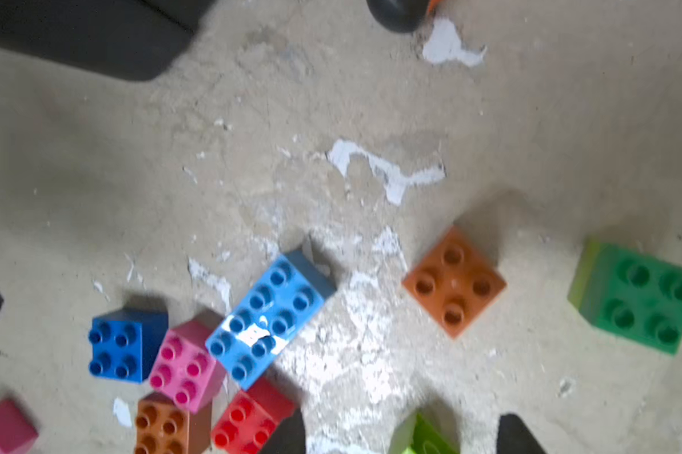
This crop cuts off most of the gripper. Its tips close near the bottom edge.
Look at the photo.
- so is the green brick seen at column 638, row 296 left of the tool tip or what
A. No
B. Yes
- A
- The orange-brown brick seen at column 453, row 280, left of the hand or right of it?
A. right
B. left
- A
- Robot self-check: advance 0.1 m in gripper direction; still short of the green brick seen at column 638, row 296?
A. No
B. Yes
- A
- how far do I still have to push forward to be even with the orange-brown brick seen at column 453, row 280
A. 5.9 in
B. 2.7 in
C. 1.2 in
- B
